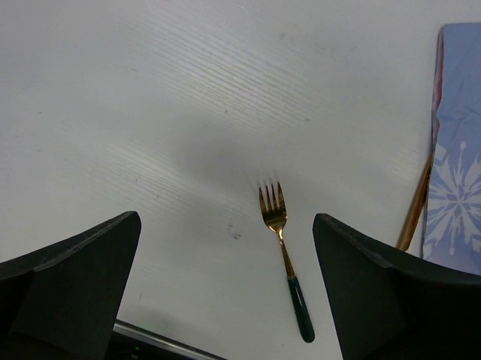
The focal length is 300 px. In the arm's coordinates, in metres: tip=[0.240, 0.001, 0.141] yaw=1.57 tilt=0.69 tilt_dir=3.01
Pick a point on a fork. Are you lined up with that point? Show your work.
Fork: pixel (282, 240)
Spot straight below the gripper: (217, 175)
Gap right in the image: about 0.064 m
Gap up in the image: about -0.066 m
Image right, in the arm's axes = (cos(yaw), sin(yaw)) = (cos(1.57), sin(1.57)) = (0.001, 1.000)
Image up, in the arm's axes = (-sin(yaw), cos(yaw)) = (-1.000, 0.001)
Move = gap right * image right + gap up * image up = 0.064 * (0.001, 1.000) + (-0.066) * (-1.000, 0.001) = (0.066, 0.064) m
Goal = tip + move = (0.240, 0.001) + (0.066, 0.064) = (0.306, 0.065) m
Distance to move = sqrt(0.066^2 + 0.064^2) = 0.092 m
Lined up (within 0.02 m)? 0.092 >= 0.02, so no
